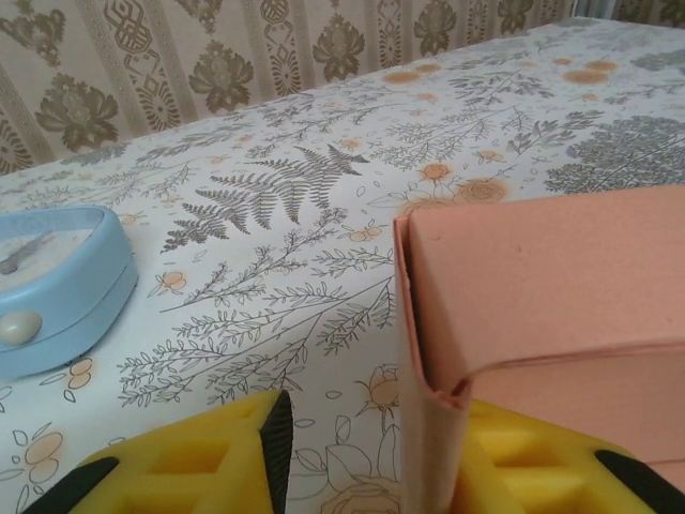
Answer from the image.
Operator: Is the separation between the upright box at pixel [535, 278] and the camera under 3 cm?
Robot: No.
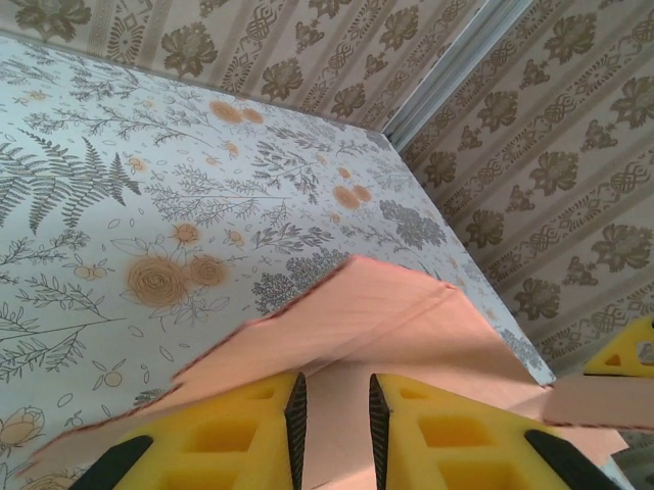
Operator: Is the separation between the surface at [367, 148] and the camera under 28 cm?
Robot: No.
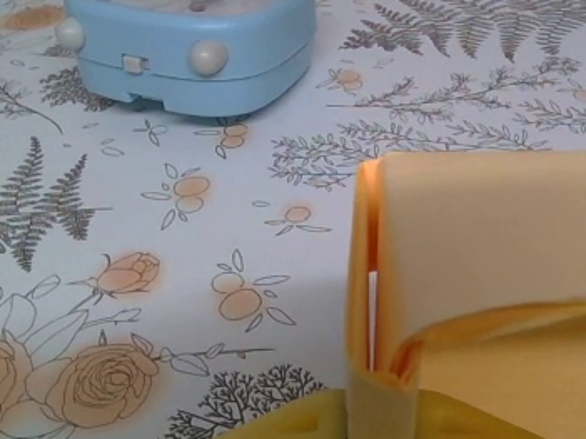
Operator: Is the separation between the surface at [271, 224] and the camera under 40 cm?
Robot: Yes.
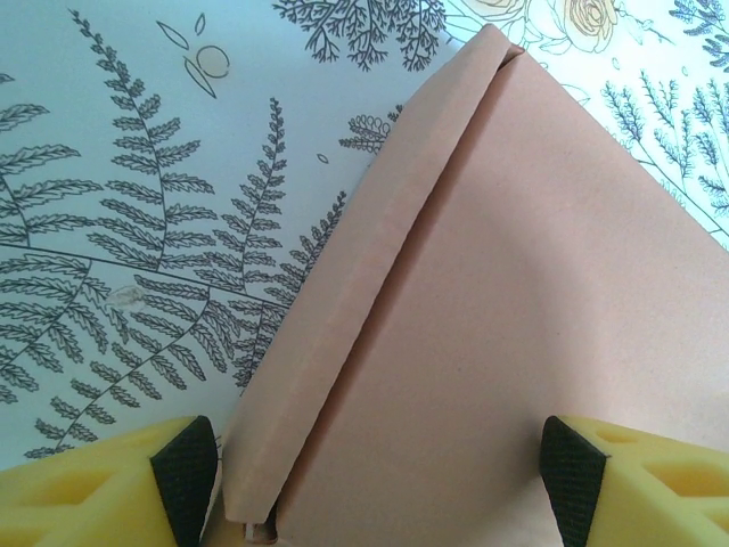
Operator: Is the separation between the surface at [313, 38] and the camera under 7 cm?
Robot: No.
